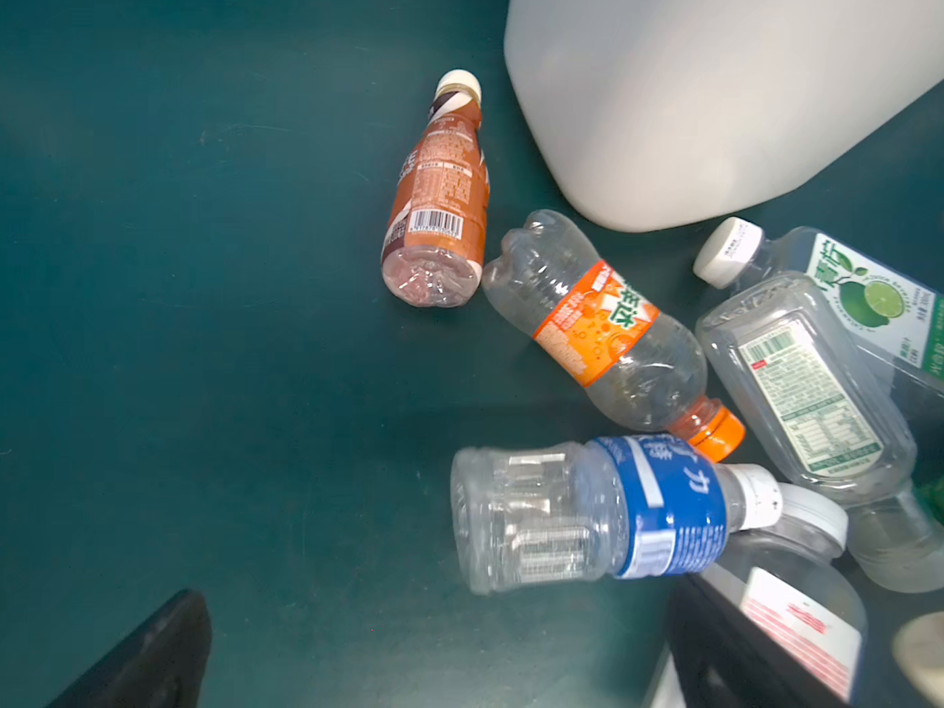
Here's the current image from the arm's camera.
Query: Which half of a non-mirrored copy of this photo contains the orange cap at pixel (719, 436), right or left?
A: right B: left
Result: A
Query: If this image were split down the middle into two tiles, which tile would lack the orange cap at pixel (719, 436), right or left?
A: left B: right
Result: A
